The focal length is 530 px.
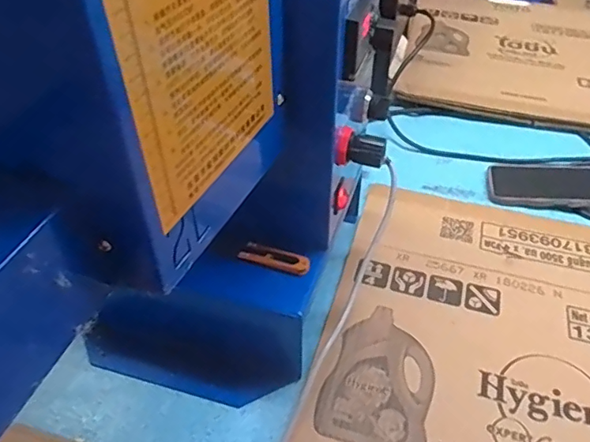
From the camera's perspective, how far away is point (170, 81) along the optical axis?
269mm

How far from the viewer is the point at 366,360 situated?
528 millimetres

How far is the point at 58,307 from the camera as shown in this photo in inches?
11.31

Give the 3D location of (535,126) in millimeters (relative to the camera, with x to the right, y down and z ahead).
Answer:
(395, -155, 847)

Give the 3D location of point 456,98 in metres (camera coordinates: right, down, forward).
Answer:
(0.276, -0.209, 0.883)

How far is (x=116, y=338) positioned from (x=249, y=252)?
178 millimetres

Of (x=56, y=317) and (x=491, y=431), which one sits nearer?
(x=56, y=317)

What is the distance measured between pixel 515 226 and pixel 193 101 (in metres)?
0.520

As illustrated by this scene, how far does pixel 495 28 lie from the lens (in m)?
1.108

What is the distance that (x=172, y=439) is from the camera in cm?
49.4

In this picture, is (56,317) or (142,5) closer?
(142,5)

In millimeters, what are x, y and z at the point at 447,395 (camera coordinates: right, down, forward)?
(146, 168, 499)

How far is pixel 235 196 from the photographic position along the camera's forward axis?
375 millimetres

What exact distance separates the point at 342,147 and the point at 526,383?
0.967 ft

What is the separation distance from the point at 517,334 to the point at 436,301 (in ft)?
0.299

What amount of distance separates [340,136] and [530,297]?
0.305 meters

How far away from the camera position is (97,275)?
32.1 centimetres

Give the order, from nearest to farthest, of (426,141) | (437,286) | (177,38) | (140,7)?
(140,7) < (177,38) < (437,286) < (426,141)

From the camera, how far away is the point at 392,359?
529mm

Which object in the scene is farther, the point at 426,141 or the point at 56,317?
the point at 426,141

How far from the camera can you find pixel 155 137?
0.270 meters

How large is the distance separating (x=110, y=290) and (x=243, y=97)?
147mm

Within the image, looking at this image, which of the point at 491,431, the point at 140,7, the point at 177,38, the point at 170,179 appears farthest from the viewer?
the point at 491,431
